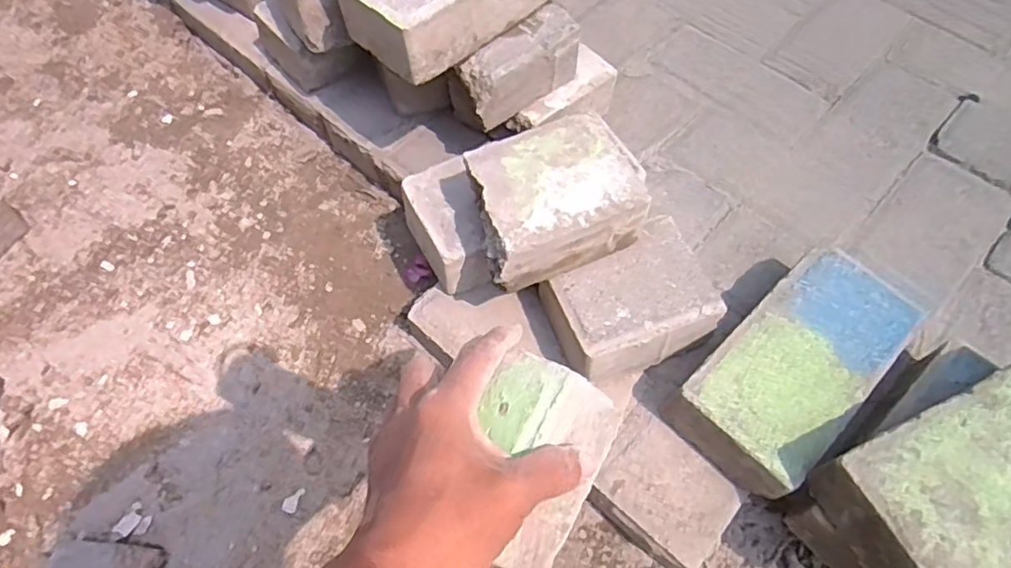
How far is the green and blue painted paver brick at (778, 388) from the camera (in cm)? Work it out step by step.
Endpoints: (881, 278), (715, 466)
Physical span ≈ 21.0 cm
Span in pixels = √((881 − 715)² + (466 − 278)²) = 251 px
Focal length ≈ 600 px
Distance = focal length × physical span / span in pixels = 600 × 21.0 / 251 = 50.2 cm
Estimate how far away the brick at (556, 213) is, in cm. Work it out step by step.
Endpoints: (484, 229), (646, 173)
Physical span ≈ 14.2 cm
Span in pixels = √((646 − 484)² + (229 − 173)²) = 171 px
Distance = focal length × physical span / span in pixels = 600 × 14.2 / 171 = 49.8 cm
